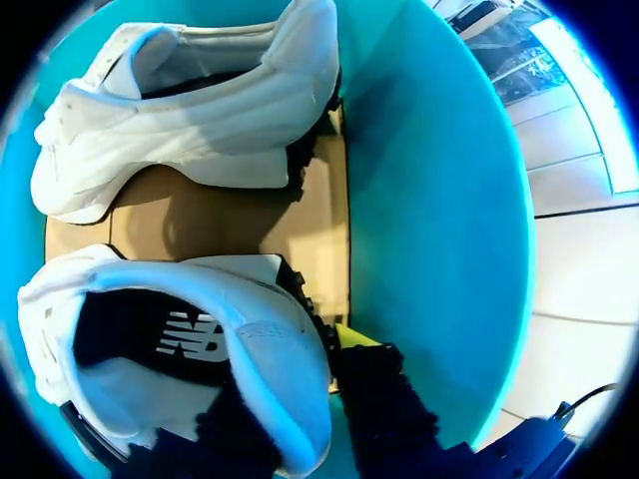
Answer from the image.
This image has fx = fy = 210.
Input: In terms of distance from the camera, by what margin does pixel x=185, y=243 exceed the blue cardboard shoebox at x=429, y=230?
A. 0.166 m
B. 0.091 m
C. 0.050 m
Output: C. 0.050 m
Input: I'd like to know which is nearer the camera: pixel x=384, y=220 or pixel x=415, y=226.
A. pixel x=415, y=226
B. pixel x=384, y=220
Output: A. pixel x=415, y=226
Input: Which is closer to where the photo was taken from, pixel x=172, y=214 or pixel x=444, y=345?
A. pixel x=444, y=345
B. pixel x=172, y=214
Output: A. pixel x=444, y=345
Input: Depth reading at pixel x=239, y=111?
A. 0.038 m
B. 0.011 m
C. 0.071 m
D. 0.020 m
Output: C. 0.071 m
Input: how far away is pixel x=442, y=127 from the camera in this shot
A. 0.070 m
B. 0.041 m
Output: A. 0.070 m
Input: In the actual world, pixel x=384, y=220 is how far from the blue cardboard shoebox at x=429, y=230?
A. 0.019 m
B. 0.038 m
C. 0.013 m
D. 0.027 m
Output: B. 0.038 m
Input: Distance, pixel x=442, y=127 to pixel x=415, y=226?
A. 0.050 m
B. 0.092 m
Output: A. 0.050 m
